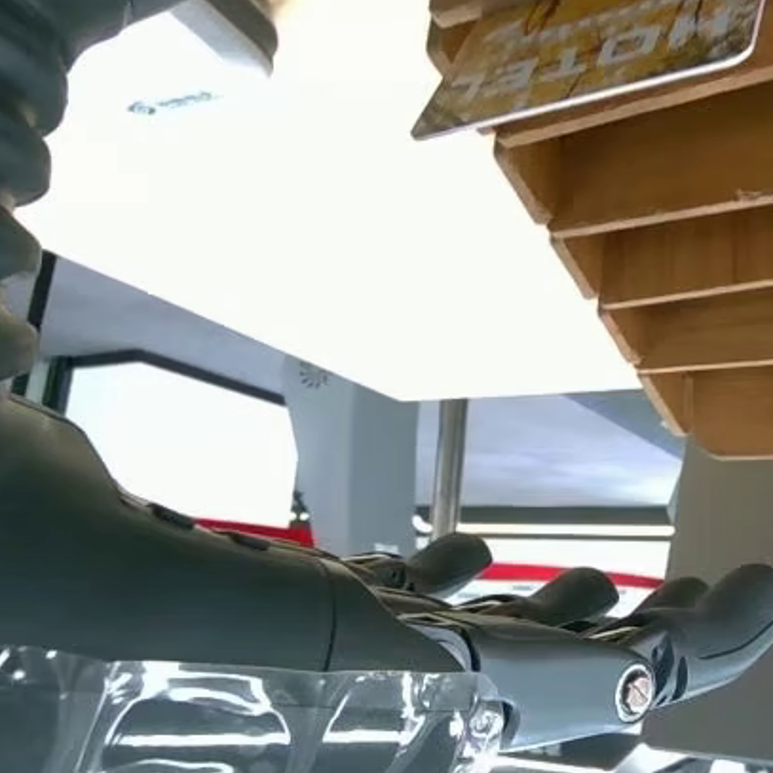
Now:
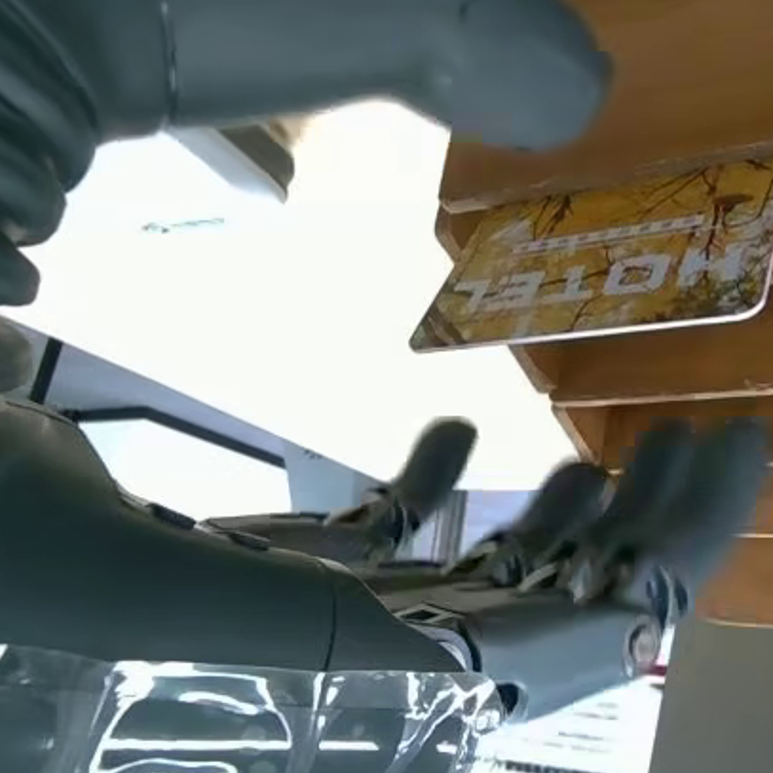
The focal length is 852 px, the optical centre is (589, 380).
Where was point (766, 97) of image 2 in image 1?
out of view
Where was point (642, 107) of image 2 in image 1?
out of view
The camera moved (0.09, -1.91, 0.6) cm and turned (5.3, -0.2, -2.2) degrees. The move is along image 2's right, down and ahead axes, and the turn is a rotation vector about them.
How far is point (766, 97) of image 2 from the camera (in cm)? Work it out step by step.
Match in image 1: out of view, so can't triangulate
Estimated depth ≈ 11.6 cm
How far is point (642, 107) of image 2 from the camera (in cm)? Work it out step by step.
Match in image 1: out of view, so can't triangulate
Estimated depth ≈ 12.7 cm
